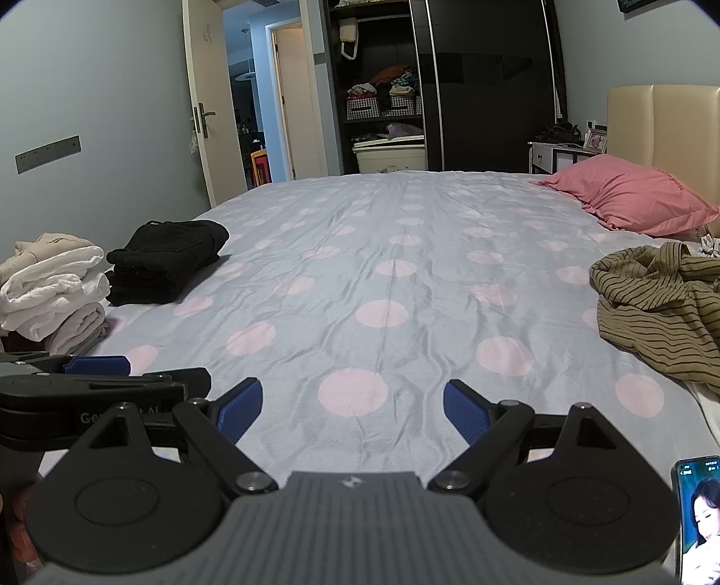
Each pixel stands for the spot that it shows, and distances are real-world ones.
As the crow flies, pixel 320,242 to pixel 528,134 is 215 centimeters.
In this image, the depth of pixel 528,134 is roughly 201 centimeters.
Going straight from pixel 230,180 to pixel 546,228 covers 227 centimeters.
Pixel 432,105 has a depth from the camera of 211 centimeters.
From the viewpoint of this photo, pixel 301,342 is 43 centimeters away.
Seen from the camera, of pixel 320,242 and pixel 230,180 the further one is pixel 230,180.
